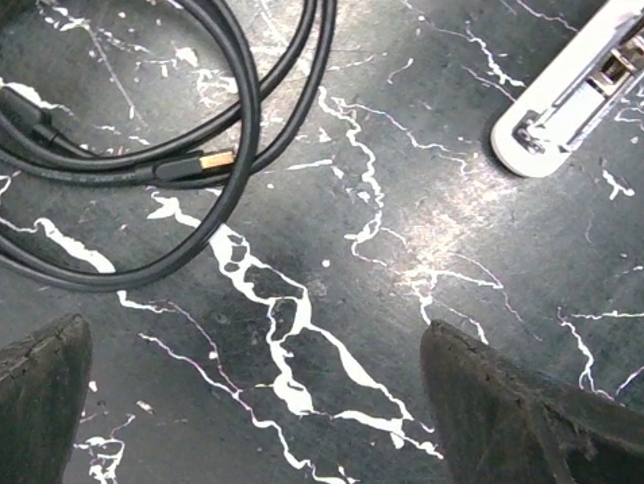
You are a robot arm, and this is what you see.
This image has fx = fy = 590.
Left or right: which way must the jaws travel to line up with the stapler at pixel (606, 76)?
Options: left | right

right

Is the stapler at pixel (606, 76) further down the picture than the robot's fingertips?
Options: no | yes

no

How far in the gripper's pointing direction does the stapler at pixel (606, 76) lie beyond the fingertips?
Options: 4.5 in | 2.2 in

4.5 in

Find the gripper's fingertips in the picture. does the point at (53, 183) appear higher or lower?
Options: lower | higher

higher

